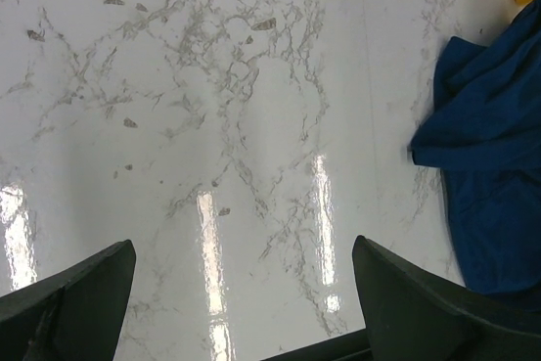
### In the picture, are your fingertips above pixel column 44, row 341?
Yes

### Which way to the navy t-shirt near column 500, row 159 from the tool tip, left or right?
Right

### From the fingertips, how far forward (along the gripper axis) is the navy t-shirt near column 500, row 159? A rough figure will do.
22 centimeters

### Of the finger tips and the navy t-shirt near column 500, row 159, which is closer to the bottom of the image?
The finger tips

